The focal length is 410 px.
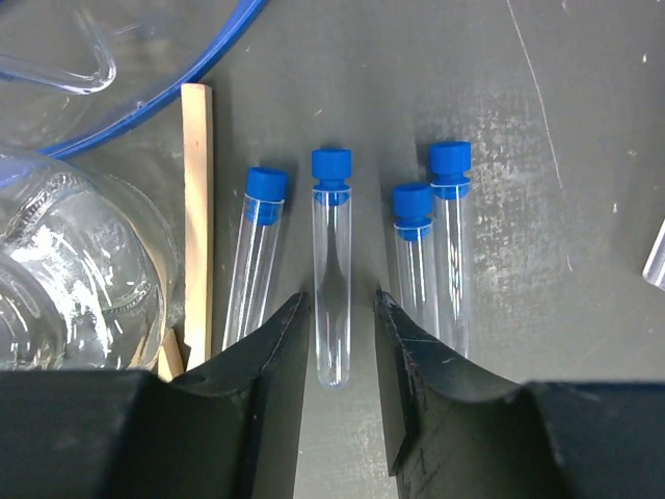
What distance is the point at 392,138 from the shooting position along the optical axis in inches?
5.29

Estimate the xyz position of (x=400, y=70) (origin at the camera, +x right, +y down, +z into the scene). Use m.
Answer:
(0.020, -0.057, 0.128)

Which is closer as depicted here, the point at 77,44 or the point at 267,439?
the point at 267,439

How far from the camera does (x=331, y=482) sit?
0.18m

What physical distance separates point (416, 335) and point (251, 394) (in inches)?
1.97

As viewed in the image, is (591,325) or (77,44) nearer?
(77,44)

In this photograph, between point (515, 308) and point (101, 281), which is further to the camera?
point (515, 308)

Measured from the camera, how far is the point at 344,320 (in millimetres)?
154

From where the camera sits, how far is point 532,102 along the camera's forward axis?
13.1 centimetres

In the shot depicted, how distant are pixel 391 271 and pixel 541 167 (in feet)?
0.20

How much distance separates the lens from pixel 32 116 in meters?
0.13

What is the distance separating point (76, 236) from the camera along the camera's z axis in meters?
0.10

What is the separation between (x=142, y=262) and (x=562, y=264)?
5.55 inches

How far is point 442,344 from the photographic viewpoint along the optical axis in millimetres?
95

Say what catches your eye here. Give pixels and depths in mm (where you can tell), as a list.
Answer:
- glass flask (73, 281)
- wooden stick (196, 217): 130 mm

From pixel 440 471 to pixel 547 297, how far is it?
4.53 inches

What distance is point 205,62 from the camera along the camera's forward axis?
124 mm

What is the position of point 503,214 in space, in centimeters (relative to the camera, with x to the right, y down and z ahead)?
(5.8, -1.2, 14.2)
